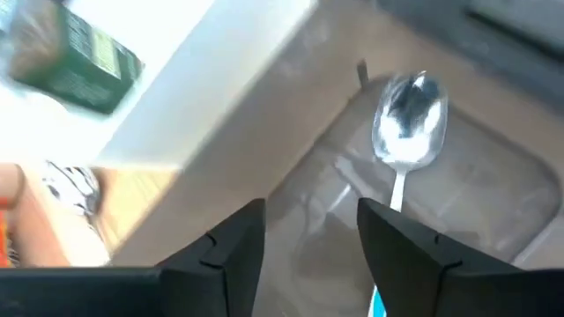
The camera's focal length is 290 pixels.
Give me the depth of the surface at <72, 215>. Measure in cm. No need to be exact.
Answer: 24 centimeters
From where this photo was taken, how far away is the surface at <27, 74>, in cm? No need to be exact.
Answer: 16 centimeters
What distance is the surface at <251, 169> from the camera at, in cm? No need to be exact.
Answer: 19 centimeters
